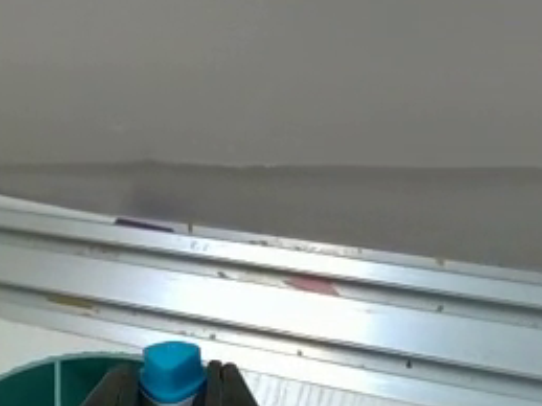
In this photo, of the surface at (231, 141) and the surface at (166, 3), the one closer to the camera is the surface at (166, 3).
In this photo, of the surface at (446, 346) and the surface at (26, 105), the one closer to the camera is the surface at (446, 346).
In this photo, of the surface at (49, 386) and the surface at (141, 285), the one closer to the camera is the surface at (49, 386).
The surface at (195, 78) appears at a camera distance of 337 millimetres.
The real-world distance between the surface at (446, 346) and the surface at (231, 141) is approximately 125 millimetres.
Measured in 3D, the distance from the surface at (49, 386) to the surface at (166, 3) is 146 millimetres.
